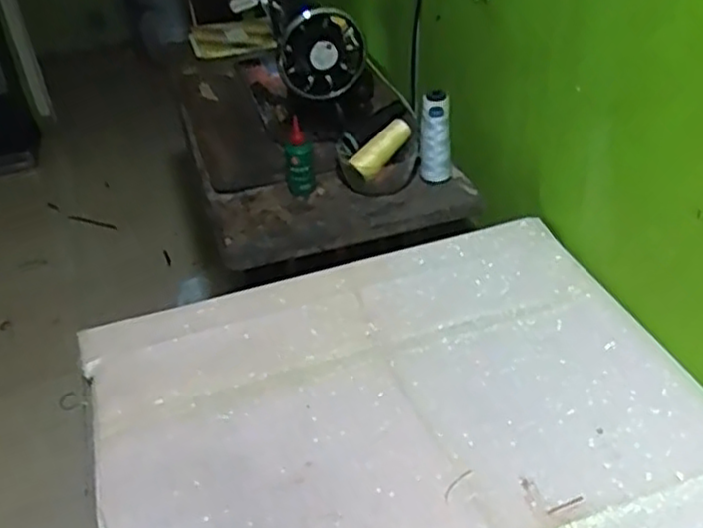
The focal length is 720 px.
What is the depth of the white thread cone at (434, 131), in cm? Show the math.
Opposite edges: (435, 89), (435, 184)
True size: about 14.3 cm
Apparent size = 184 - 89 = 95 px
Distance = focal length * true size / apparent size = 720 * 14.3 / 95 = 108.4 cm
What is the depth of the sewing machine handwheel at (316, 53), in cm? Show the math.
Opposite edges: (321, 6), (321, 100)
True size: about 14.2 cm
Apparent size = 100 - 6 = 94 px
Distance = focal length * true size / apparent size = 720 * 14.2 / 94 = 108.8 cm
